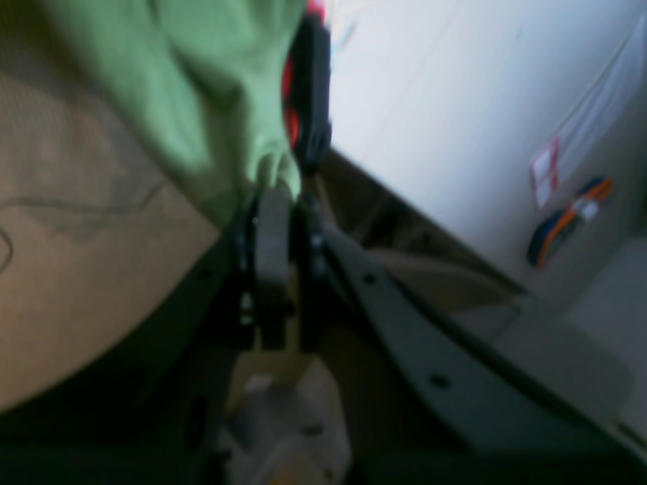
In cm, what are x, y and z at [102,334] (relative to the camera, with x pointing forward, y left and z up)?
(110.3, 70.3, -29.3)

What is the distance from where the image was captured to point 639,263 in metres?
1.292

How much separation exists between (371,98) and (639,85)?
0.630m

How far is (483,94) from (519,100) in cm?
7.9

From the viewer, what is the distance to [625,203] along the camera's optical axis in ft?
3.522

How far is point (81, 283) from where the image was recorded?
985 millimetres

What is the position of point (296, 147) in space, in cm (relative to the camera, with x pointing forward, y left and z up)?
(21.9, 1.7, 5.6)

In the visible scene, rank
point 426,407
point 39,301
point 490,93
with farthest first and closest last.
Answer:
point 39,301
point 490,93
point 426,407

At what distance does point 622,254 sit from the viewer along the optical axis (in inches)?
51.81

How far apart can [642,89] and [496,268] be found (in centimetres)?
38.3

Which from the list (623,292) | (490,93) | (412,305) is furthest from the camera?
(623,292)

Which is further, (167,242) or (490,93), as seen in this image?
(167,242)

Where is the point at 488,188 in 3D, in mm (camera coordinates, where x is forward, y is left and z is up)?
(518, -217, 71)

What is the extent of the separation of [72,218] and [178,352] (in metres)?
1.044

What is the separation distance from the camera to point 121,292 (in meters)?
1.085

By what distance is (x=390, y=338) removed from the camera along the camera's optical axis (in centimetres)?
6.6

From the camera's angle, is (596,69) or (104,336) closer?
(596,69)

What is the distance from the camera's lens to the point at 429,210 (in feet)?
1.475

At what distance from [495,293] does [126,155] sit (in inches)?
39.27

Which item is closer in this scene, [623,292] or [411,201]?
[411,201]

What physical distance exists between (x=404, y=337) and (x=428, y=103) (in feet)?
1.058

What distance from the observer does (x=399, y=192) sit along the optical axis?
39.0 cm

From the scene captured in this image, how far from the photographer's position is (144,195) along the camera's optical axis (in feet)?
3.247
